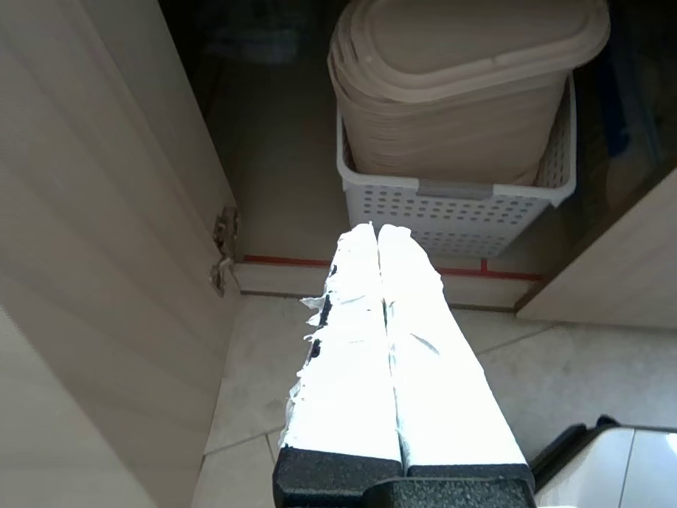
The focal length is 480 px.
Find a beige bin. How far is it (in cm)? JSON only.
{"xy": [451, 67], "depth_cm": 41.2}
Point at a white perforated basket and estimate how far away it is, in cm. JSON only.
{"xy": [464, 218], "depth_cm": 58.1}
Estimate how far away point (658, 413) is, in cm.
68.7
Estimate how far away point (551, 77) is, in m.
0.433
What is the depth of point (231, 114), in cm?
80.8
